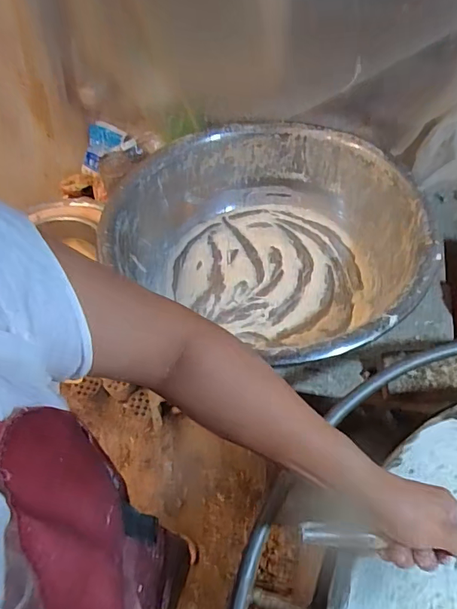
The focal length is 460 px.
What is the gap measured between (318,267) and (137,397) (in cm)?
76.1

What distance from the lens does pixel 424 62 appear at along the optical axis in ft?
3.05

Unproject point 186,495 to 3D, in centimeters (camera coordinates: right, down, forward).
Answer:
(-12.3, 55.4, 133.7)

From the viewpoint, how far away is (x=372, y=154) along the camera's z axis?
3.033 feet

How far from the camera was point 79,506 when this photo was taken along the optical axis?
0.29 m

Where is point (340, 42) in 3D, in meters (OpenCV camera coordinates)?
(0.254, -0.595, 1.043)

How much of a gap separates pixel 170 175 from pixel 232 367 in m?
0.70

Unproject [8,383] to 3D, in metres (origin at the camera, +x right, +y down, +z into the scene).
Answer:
(-0.122, 0.044, 0.254)

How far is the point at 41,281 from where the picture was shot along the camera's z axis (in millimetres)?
270

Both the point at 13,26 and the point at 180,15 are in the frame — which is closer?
the point at 180,15

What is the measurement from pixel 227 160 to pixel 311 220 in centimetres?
24.0

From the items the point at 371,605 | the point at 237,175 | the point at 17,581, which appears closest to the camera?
the point at 17,581

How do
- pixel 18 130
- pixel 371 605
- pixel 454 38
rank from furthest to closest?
1. pixel 18 130
2. pixel 454 38
3. pixel 371 605

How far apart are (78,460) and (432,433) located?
42.3 centimetres

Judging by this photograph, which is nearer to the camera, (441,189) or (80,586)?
(80,586)

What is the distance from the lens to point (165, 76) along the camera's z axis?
41.41 inches

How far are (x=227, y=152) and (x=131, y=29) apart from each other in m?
0.33

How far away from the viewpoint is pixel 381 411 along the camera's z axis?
2.753ft

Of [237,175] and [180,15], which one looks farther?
[237,175]

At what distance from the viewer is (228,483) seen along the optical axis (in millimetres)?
1356

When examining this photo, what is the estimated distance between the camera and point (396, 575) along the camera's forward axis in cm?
46.0

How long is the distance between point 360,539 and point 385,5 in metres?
0.95

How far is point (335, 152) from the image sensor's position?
3.281 ft
